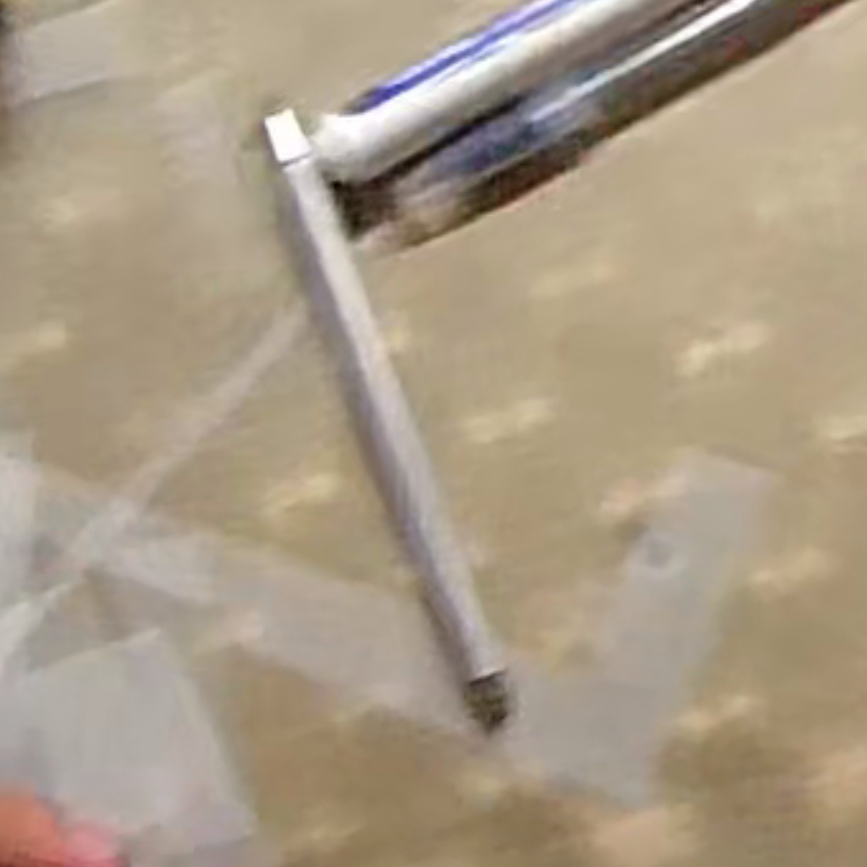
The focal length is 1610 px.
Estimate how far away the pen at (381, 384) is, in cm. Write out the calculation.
Edges: (271, 113), (494, 732)
True size parallel to the image plane ≈ 13.3 cm
Apparent size = sqrt((494 - 271)^2 + (732 - 113)^2) = 658 px
Depth = focal length * true size / apparent size = 1610 * 13.3 / 658 = 32.5 cm
